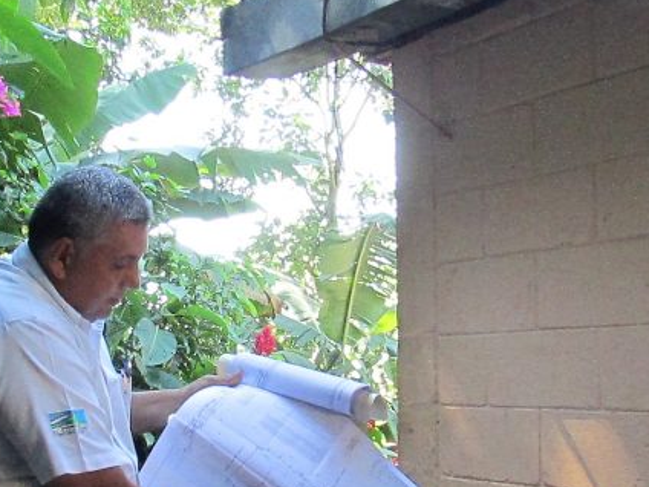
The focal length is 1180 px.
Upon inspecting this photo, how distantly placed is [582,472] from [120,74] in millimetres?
10921

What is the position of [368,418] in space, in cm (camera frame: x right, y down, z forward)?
(9, 36, 238)

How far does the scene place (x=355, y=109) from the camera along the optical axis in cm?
1344

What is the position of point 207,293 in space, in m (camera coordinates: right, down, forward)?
(-0.62, 0.26, 6.18)

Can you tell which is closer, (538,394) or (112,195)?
(112,195)

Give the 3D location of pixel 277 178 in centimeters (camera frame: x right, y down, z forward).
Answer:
(-32, -43, 796)

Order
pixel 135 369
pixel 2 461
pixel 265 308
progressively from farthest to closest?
pixel 265 308 → pixel 135 369 → pixel 2 461

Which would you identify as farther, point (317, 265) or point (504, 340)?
point (317, 265)

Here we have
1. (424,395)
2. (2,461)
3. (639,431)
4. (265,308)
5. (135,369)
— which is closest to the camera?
(2,461)

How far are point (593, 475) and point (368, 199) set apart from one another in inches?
469

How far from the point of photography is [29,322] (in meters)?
2.21

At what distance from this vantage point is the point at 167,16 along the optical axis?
13392 millimetres

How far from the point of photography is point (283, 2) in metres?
3.73

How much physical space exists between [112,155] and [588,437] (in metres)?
3.75

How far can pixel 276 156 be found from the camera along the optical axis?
7.78 m

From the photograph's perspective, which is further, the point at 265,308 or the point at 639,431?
the point at 265,308

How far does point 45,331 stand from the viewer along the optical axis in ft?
7.28

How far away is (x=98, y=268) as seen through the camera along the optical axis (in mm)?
2389

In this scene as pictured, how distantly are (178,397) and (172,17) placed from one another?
438 inches

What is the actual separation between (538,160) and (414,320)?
672mm

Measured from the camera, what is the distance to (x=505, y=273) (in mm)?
3383

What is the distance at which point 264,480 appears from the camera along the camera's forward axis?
2410 millimetres

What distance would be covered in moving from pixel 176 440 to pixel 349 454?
1.26 ft
